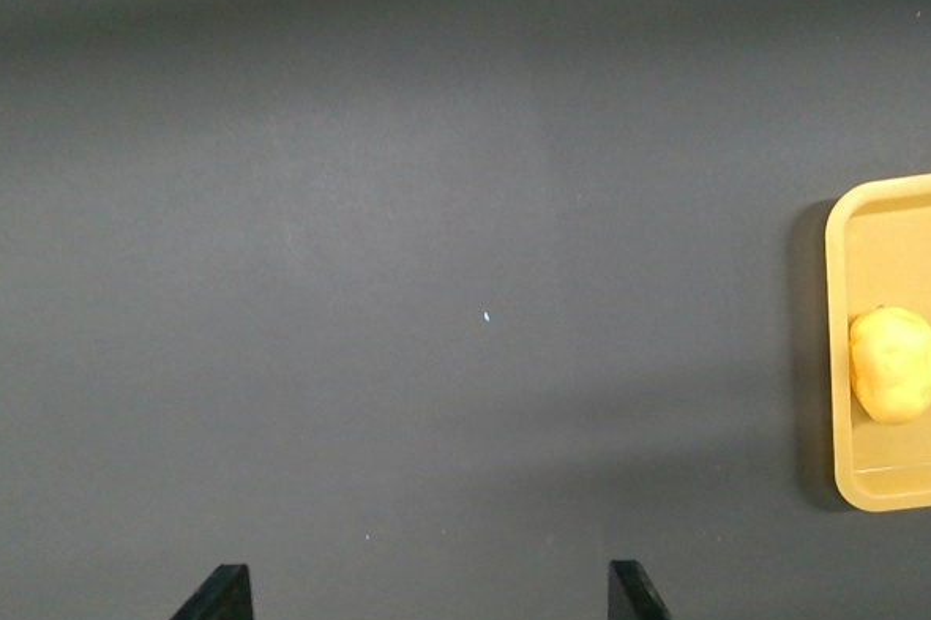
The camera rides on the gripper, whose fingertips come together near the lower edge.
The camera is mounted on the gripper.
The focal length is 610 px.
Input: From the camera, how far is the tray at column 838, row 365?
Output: I'd say 48.3 cm.
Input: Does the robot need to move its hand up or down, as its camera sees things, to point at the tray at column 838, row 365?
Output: Up from the camera's view.
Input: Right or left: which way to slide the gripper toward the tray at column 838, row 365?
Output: Going by the photo, right.
